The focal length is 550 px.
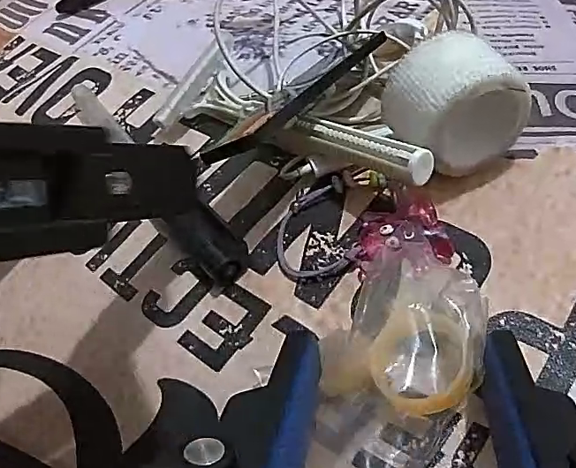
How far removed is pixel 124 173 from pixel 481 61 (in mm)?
96

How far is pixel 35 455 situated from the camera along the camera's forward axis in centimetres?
13.2

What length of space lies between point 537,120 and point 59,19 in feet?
0.896

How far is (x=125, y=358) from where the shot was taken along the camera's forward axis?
0.144 m

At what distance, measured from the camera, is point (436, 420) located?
0.117m

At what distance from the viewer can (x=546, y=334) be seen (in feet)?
0.401

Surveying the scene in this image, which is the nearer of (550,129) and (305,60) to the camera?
(550,129)

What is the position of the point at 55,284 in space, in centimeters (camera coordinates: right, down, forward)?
(-7.6, 1.7, 16.6)

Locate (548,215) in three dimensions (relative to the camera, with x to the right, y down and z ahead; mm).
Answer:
(74, -5, 143)

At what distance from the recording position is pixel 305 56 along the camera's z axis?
20.9 centimetres

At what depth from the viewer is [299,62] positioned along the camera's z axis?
0.207 metres

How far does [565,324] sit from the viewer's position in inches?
4.82

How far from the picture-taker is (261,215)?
16.4 centimetres

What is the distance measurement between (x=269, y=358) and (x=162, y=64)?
5.83 inches

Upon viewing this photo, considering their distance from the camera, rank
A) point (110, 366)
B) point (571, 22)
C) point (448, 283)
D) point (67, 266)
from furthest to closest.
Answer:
point (571, 22) > point (67, 266) > point (110, 366) > point (448, 283)

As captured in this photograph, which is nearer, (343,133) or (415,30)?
(343,133)

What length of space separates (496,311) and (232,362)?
0.069 metres

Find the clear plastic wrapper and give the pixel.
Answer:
[410, 351]
